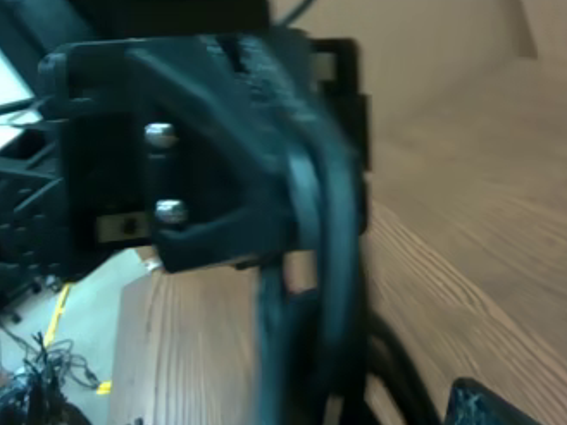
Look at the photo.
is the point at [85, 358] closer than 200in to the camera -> Yes
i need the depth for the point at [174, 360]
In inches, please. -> 26.9in
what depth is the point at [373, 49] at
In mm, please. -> 928mm
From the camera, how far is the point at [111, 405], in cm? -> 66.7cm
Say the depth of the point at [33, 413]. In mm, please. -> 81mm
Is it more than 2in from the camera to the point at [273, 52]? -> Yes
